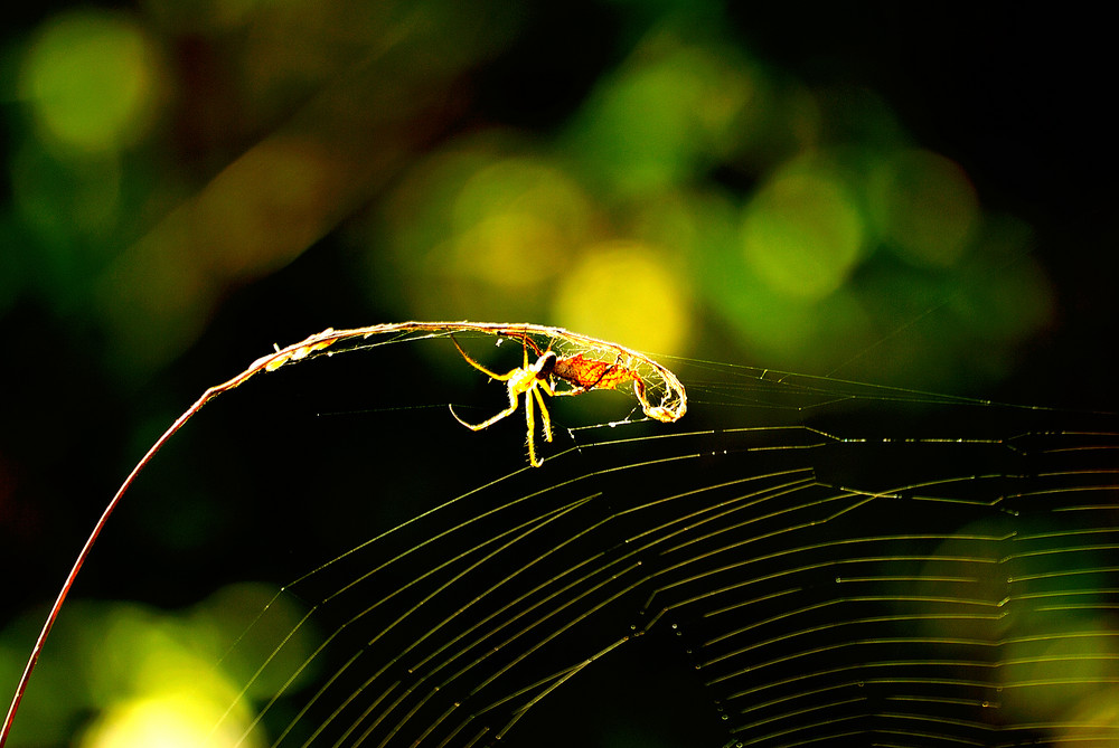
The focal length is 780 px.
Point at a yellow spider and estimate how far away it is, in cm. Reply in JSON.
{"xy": [518, 388], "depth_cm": 9.5}
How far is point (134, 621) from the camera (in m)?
0.140
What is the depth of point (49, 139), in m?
0.142
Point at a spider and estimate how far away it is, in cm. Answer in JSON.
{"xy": [546, 382], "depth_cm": 9.5}
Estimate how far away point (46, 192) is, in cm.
14.1
